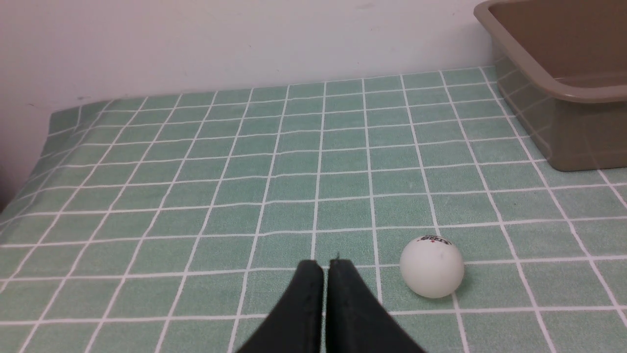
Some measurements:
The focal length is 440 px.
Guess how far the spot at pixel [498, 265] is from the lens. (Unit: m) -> 0.301 m.
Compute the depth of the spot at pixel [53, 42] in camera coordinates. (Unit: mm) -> 519 mm.
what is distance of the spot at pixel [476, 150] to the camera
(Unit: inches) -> 16.1 in.
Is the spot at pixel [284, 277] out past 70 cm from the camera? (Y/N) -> N.
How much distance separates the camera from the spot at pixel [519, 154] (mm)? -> 399 mm.
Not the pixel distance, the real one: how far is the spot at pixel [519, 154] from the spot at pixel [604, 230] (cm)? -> 10.2 cm.
